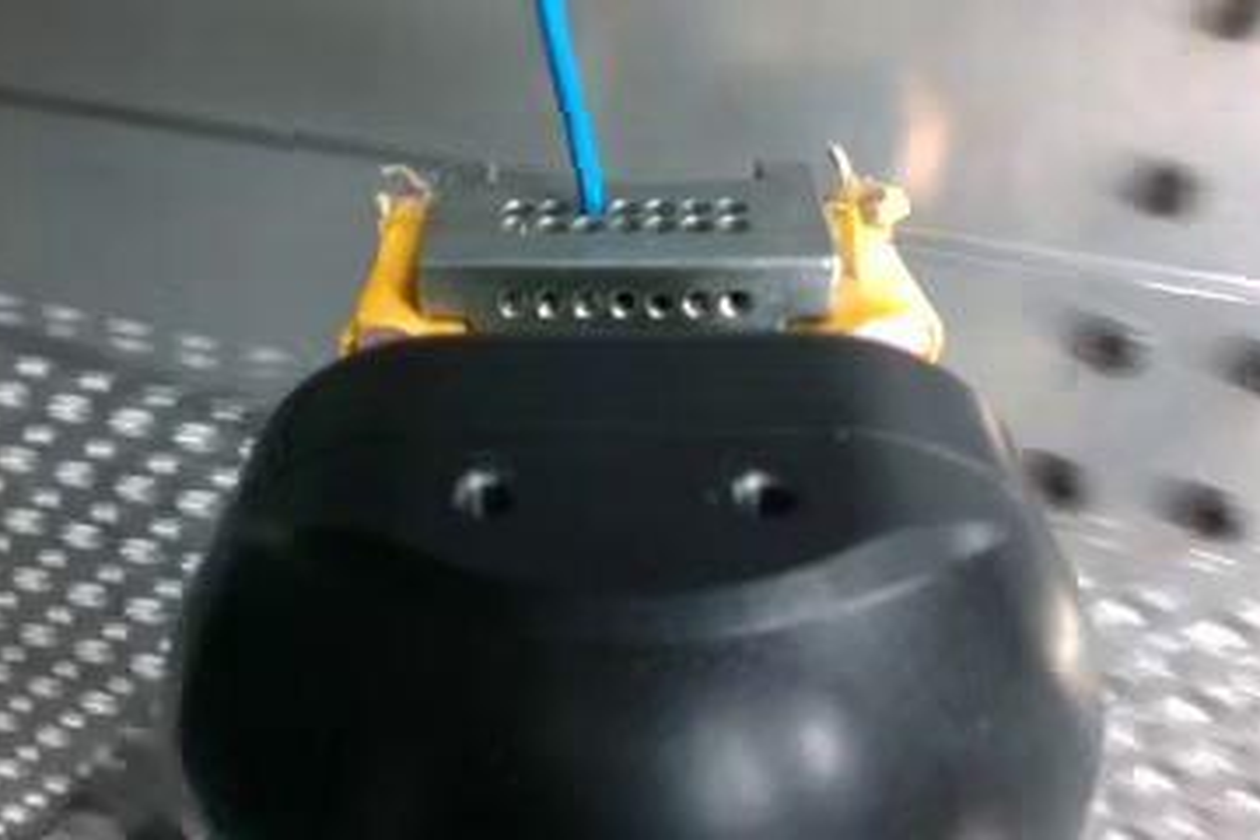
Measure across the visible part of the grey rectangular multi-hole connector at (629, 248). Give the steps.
Physical span ≈ 5.5 cm
Endpoints: (425, 248), (831, 248)
Span in the image = 831 - 425 = 406 px
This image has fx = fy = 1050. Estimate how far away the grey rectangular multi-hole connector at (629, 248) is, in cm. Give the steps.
Depth = focal length * physical span / span in the image = 1050 * 5.5 / 406 = 14.2 cm
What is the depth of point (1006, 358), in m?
0.21
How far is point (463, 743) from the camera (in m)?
0.08
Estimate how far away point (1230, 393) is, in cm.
20.3
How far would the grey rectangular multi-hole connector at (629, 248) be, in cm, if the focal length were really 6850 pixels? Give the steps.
Depth = focal length * physical span / span in the image = 6850 * 5.5 / 406 = 92.8 cm
